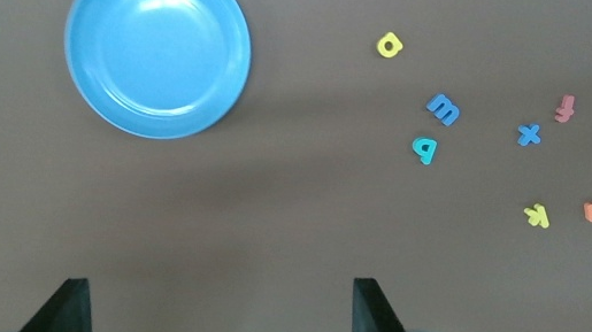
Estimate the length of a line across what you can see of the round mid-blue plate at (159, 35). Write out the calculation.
Real size ≈ 19.7 cm
Edges: (66, 46), (250, 46)
Apparent size = 250 − 66 = 184 px
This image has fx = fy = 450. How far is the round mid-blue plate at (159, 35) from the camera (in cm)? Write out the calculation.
Depth = focal length × real size / apparent size = 450 × 19.7 / 184 = 48.2 cm
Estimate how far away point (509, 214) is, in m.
0.562
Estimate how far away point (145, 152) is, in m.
0.529
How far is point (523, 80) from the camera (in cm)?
52.3
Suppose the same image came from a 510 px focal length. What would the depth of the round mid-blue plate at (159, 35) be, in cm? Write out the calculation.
Depth = focal length × real size / apparent size = 510 × 19.7 / 184 = 54.6 cm
